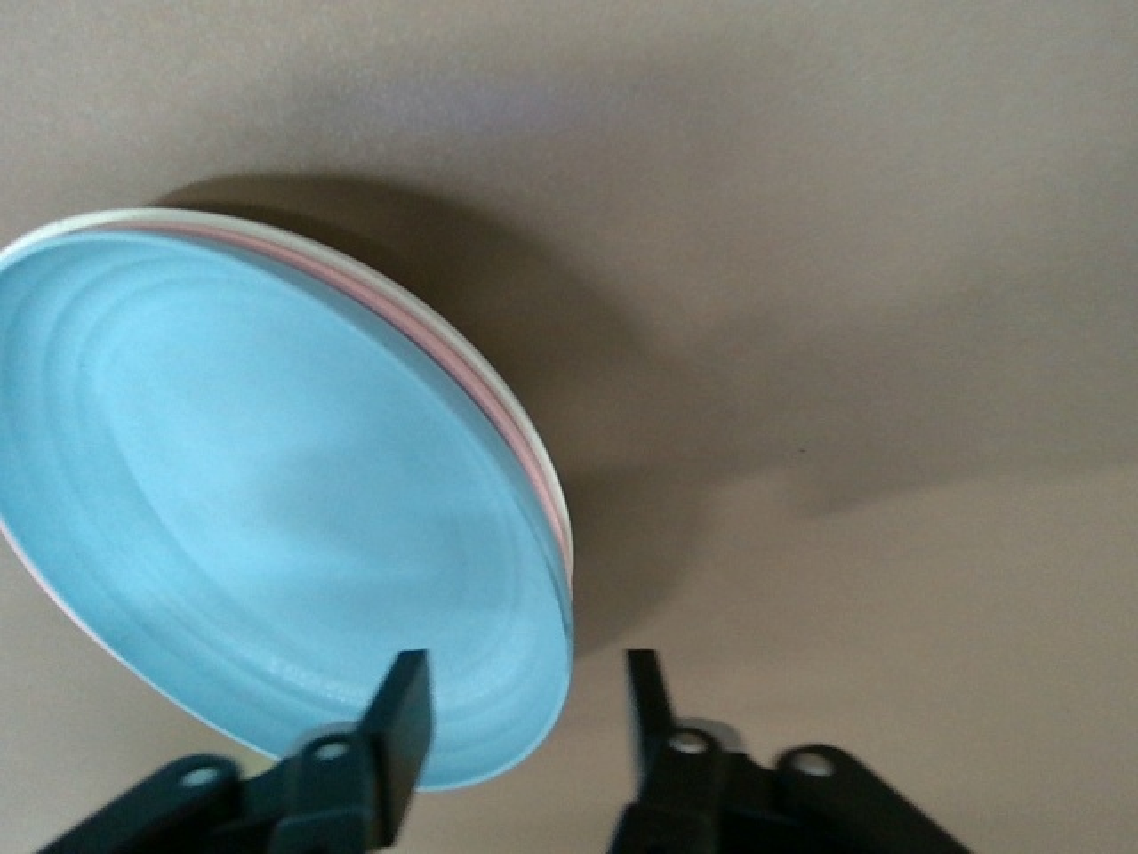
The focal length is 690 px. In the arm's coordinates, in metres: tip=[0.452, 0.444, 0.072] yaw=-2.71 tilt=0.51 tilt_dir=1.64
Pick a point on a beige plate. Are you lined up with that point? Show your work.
Beige plate: at (560, 516)
Going straight down, the gripper lands at: (576, 506)
Error right in the picture ≈ 0.003 m
Error up in the picture ≈ 0.028 m
Picture right, in the arm's axes = (cos(yaw), sin(yaw)) = (cos(-2.71), sin(-2.71)) = (-0.908, -0.418)
Picture up, in the arm's axes = (-sin(yaw), cos(yaw)) = (0.418, -0.908)
Move = error right × picture right + error up × picture up = 0.003 × (-0.908, -0.418) + 0.028 × (0.418, -0.908) = (0.009, -0.027) m
New position = tip + move = (0.452, 0.444) + (0.009, -0.027) = (0.461, 0.417) m
Length of the move = √(0.009² + (-0.027)²) = 0.028 m
Lined up (within 0.02 m)? 0.028 ≥ 0.02, so no
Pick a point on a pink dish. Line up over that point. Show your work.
Pink dish: at (504, 411)
Going straight down, the gripper lands at: (576, 506)
Error right in the picture ≈ -0.009 m
Error up in the picture ≈ 0.058 m
Picture right, in the arm's axes = (cos(yaw), sin(yaw)) = (cos(-2.71), sin(-2.71)) = (-0.908, -0.418)
Picture up, in the arm's axes = (-sin(yaw), cos(yaw)) = (0.418, -0.908)
Move = error right × picture right + error up × picture up = -0.009 × (-0.908, -0.418) + 0.058 × (0.418, -0.908) = (0.032, -0.049) m
New position = tip + move = (0.452, 0.444) + (0.032, -0.049) = (0.484, 0.395) m
Length of the move = √(0.032² + (-0.049)²) = 0.059 m
Already lined up (within 0.02 m)? 0.059 ≥ 0.02, so no
